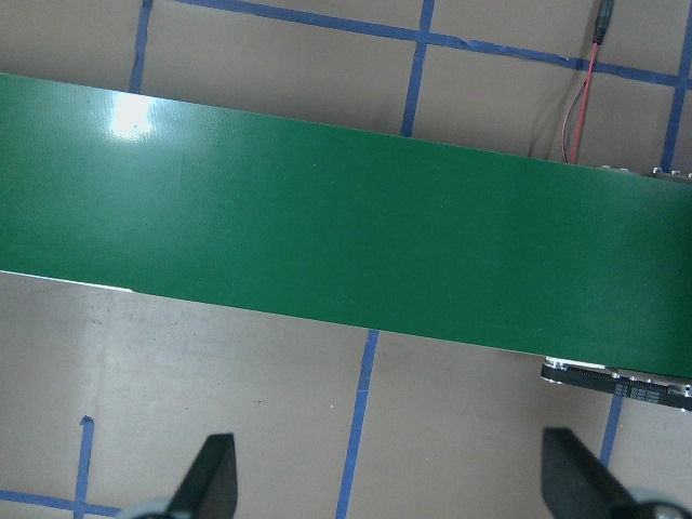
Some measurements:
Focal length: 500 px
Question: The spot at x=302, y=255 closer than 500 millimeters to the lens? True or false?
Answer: True.

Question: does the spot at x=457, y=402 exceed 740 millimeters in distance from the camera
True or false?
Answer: False.

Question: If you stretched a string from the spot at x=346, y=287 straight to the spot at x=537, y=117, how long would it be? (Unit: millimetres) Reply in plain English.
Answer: The actual distance between the spot at x=346, y=287 and the spot at x=537, y=117 is close to 232 millimeters.

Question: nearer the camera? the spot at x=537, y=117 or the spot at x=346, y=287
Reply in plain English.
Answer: Measured from the camera, the closer of the spot at x=537, y=117 and the spot at x=346, y=287 is the spot at x=346, y=287.

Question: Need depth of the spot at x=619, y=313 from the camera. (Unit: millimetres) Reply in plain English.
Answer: From the lens, the spot at x=619, y=313 is about 390 millimeters away.

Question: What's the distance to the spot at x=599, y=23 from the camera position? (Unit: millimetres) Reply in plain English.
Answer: The depth of the spot at x=599, y=23 is 431 millimeters.

